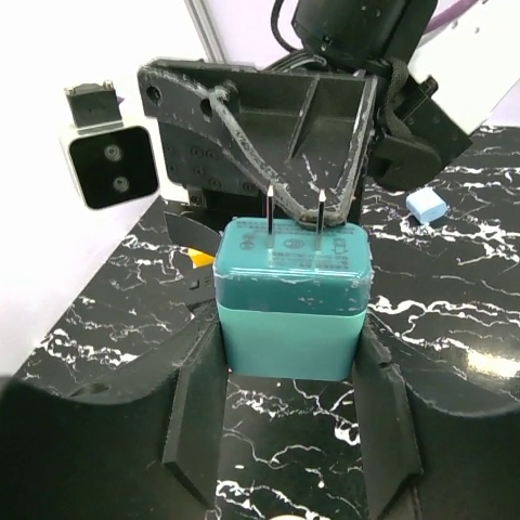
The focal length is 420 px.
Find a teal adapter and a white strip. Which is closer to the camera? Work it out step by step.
Teal adapter: at (294, 284), depth ≈ 10.6 cm
White strip: at (484, 51), depth ≈ 24.9 cm
Compare the depths: 10.6 < 24.9
Closer: teal adapter
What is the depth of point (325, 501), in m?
0.427
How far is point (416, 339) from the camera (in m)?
0.514
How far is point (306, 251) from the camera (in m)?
0.110
